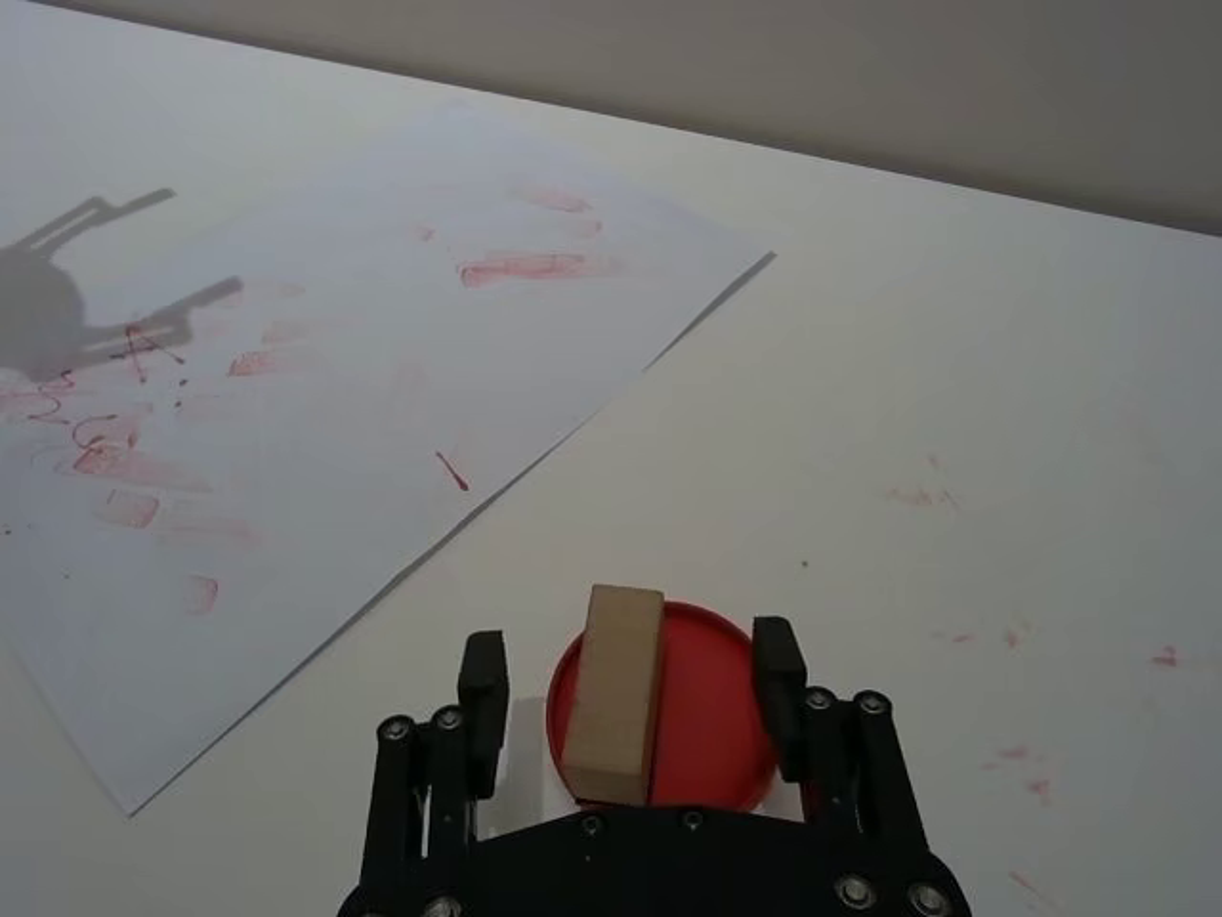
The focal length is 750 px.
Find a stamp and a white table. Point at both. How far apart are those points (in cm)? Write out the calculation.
Stamp: at (617, 694), depth ~ 17.8 cm
White table: at (957, 497), depth ~ 25.3 cm
Gap across the image ~ 12.3 cm
Depth gap = 25.3 - 17.8 = 7.5 cm
Distance = sqrt(gap across the image**2 + depth gap**2) = sqrt(12.3**2 + 7.5**2) = 14.4 cm
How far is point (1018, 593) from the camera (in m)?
0.231
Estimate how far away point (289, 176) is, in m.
0.369
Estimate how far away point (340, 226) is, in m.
0.346
